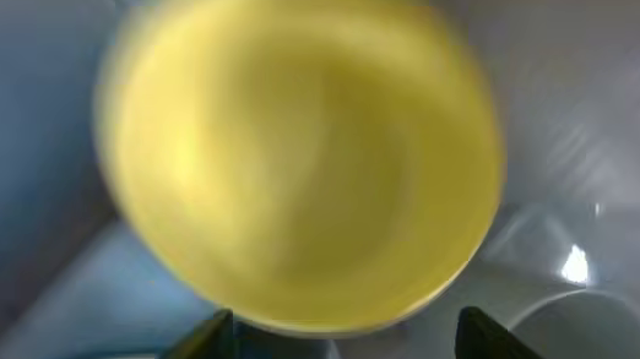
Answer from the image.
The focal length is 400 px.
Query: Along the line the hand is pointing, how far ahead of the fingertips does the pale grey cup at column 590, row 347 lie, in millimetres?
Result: 95
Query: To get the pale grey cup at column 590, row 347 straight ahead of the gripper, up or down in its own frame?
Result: down
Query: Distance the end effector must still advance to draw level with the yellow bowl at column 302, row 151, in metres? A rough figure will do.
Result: 0.08
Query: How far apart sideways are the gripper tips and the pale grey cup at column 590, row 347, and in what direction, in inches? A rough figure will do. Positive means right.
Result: +5
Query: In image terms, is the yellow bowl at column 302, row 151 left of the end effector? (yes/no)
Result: yes
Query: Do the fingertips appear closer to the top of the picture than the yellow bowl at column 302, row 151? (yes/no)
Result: no
